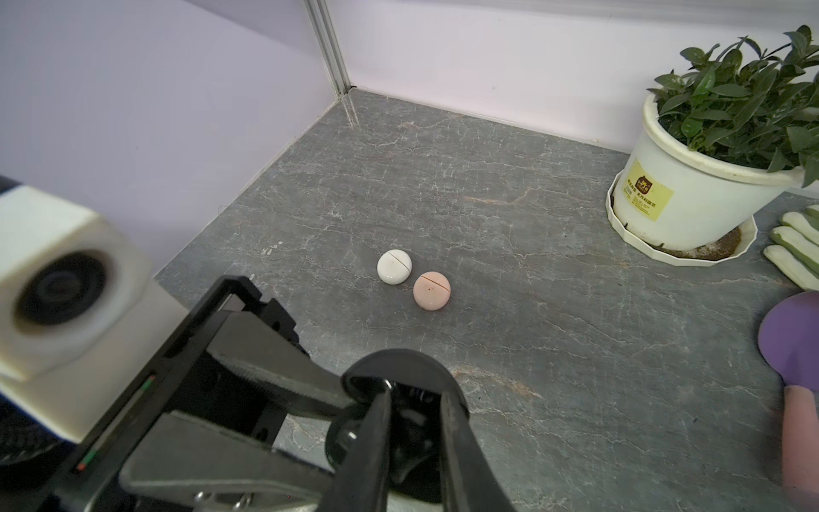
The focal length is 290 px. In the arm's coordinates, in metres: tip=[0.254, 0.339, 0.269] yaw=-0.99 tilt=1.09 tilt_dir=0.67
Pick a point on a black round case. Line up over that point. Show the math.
Black round case: at (399, 365)
Going straight down, the gripper lands at: (411, 410)
Offset right in the picture ≈ -0.004 m
Offset up in the picture ≈ 0.014 m
Picture right, in the arm's axes = (cos(yaw), sin(yaw)) = (cos(-0.99), sin(-0.99)) = (0.549, -0.836)
Picture up, in the arm's axes = (-sin(yaw), cos(yaw)) = (0.836, 0.549)
Move = offset right × picture right + offset up × picture up = -0.004 × (0.549, -0.836) + 0.014 × (0.836, 0.549) = (0.010, 0.011) m
Goal = tip + move = (0.254, 0.339) + (0.010, 0.011) = (0.264, 0.350) m
Distance to move = √(0.010² + 0.011²) = 0.015 m
Lined up before the move (within 0.02 m)? 0.015 < 0.02, so yes
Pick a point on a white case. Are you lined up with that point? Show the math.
White case: at (393, 266)
Going straight down, the gripper lands at: (411, 410)
Offset right in the picture ≈ -0.064 m
Offset up in the picture ≈ 0.198 m
Picture right, in the arm's axes = (cos(yaw), sin(yaw)) = (cos(-0.99), sin(-0.99)) = (0.549, -0.836)
Picture up, in the arm's axes = (-sin(yaw), cos(yaw)) = (0.836, 0.549)
Move = offset right × picture right + offset up × picture up = -0.064 × (0.549, -0.836) + 0.198 × (0.836, 0.549) = (0.130, 0.162) m
Goal = tip + move = (0.254, 0.339) + (0.130, 0.162) = (0.384, 0.501) m
Distance to move = √(0.130² + 0.162²) = 0.208 m
Lined up (within 0.02 m)? 0.208 ≥ 0.02, so no
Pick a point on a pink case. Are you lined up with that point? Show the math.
Pink case: at (430, 291)
Going straight down, the gripper lands at: (411, 410)
Offset right in the picture ≈ -0.013 m, ignoring height (the point only appears right of the landing spot because of the viewpoint)
Offset up in the picture ≈ 0.159 m
Picture right, in the arm's axes = (cos(yaw), sin(yaw)) = (cos(-0.99), sin(-0.99)) = (0.549, -0.836)
Picture up, in the arm's axes = (-sin(yaw), cos(yaw)) = (0.836, 0.549)
Move = offset right × picture right + offset up × picture up = -0.013 × (0.549, -0.836) + 0.159 × (0.836, 0.549) = (0.126, 0.098) m
Goal = tip + move = (0.254, 0.339) + (0.126, 0.098) = (0.380, 0.437) m
Distance to move = √(0.126² + 0.098²) = 0.160 m
Lined up (within 0.02 m)? 0.160 ≥ 0.02, so no
